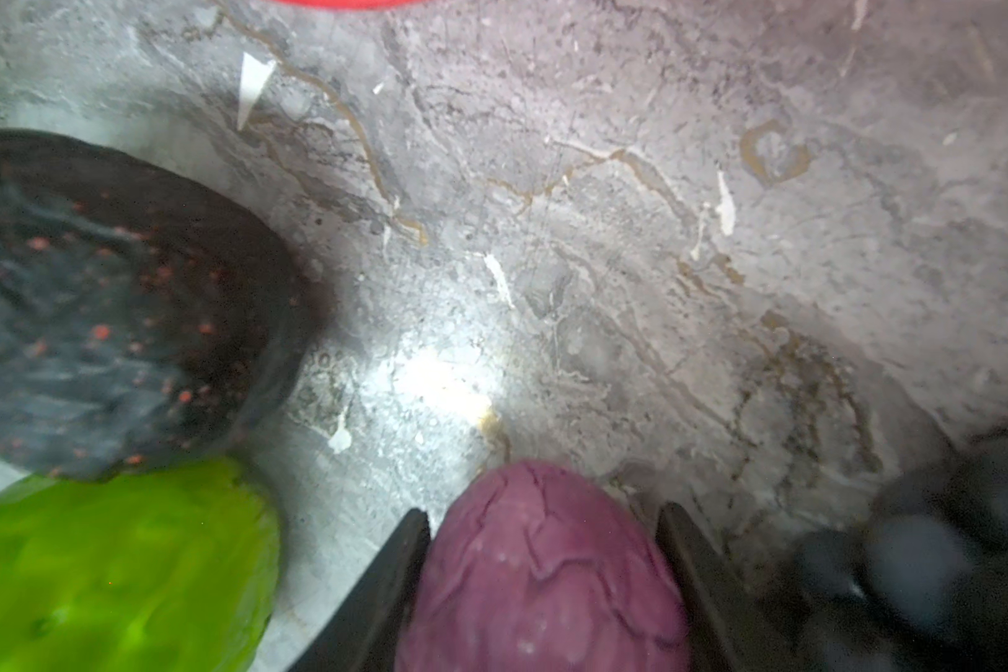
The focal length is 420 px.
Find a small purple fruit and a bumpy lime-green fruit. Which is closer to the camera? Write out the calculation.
Small purple fruit: pixel (547, 590), depth ~ 6.7 cm
Bumpy lime-green fruit: pixel (125, 574), depth ~ 8.7 cm
Depths: 6.7 < 8.7
Closer to the camera: small purple fruit
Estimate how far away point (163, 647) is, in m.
0.088
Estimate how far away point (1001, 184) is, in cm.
8.3
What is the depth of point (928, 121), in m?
0.084
